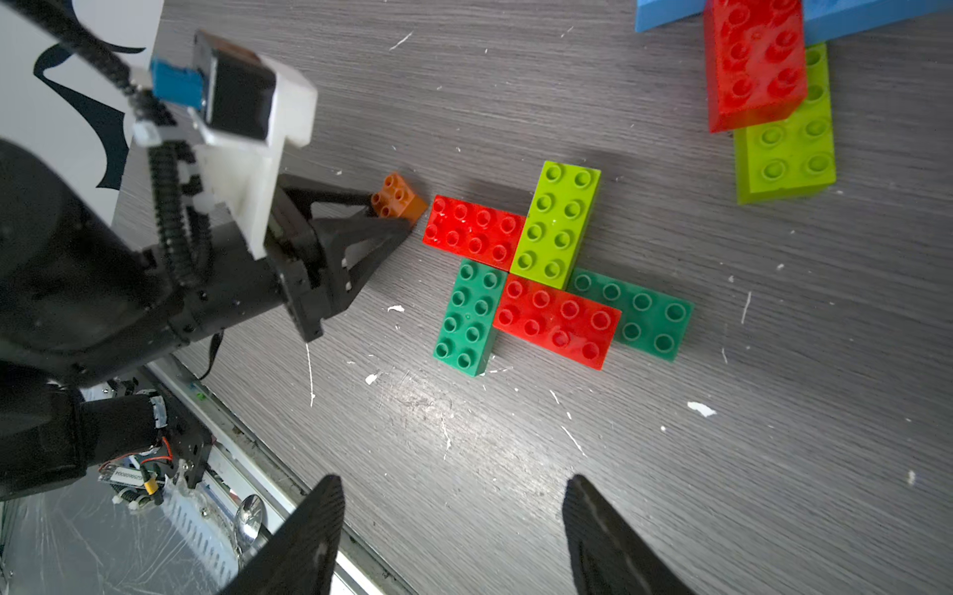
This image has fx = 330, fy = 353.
**Of the lime brick near (560, 223) and the small orange-brown square brick near (397, 198), which is nearer to your fingertips? Tell me briefly.**
closer: the lime brick

